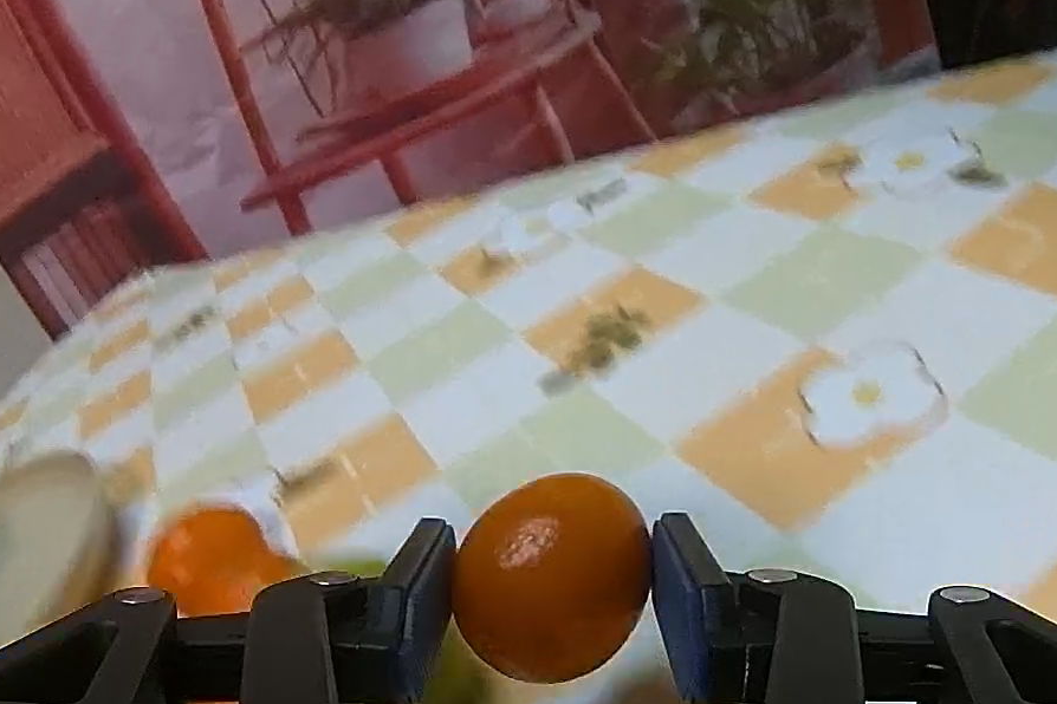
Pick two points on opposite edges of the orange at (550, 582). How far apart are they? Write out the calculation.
True size ≈ 3.3 cm
Opposite edges: (550, 475), (550, 682)
Apparent size = 682 − 475 = 207 px
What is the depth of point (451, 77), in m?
0.969
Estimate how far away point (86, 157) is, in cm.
84.3
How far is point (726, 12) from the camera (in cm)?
106.1
